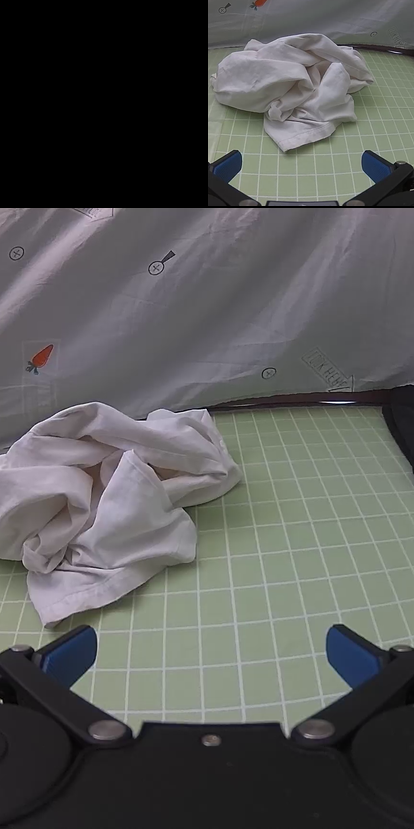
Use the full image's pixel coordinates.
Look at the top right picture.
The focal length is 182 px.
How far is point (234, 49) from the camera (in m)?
0.644
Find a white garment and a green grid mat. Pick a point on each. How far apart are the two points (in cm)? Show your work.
White garment: at (292, 83), depth ≈ 38.2 cm
Green grid mat: at (399, 126), depth ≈ 43.0 cm
Offset across the image ≈ 29.5 cm
Depth offset = 43.0 − 38.2 = 4.8 cm
Straight-line distance = √(offset across the image² + depth offset²) = √(29.5² + 4.8²) = 29.9 cm
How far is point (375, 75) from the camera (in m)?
0.577
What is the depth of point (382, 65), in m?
0.625
